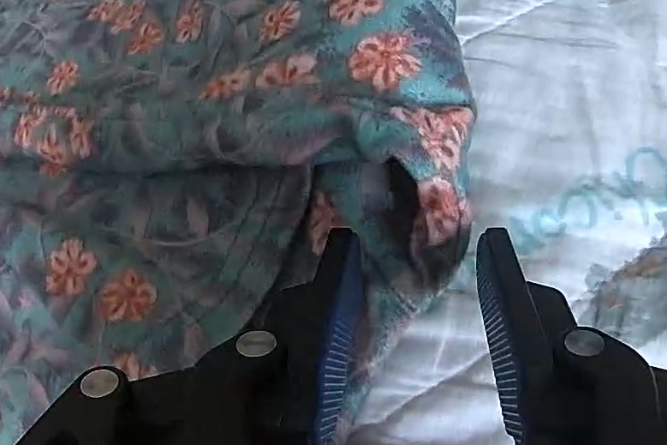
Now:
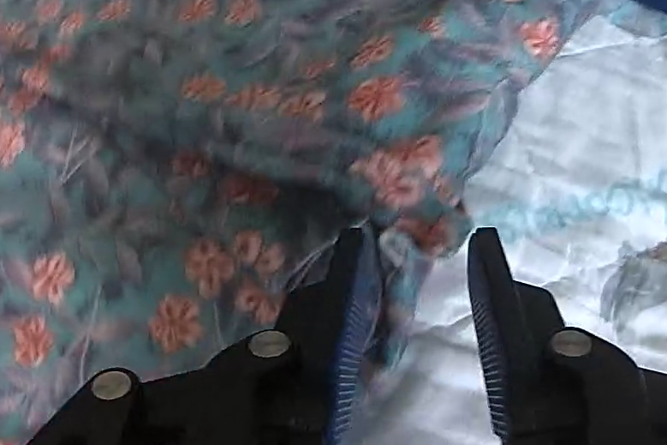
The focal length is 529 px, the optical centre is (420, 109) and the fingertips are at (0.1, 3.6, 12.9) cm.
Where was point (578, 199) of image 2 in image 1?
[523, 222]
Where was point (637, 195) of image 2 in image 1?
[599, 198]
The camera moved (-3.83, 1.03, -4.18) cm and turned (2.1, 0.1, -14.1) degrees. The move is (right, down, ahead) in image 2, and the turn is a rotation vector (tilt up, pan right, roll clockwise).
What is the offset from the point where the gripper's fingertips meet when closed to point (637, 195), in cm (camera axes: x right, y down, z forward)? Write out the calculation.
In image 1: (599, 198)
Lens distortion: too large to triangulate
Depth ≈ 18.9 cm
Right of the camera ≈ 8.3 cm
Down from the camera ≈ 3.3 cm
Offset = (right, down, depth) - fingertips = (8.3, 3.3, 18.9) - (0.1, 3.6, 12.9) = (8.2, -0.3, 6.0) cm
If I closed now, would that point be between the fingertips? no
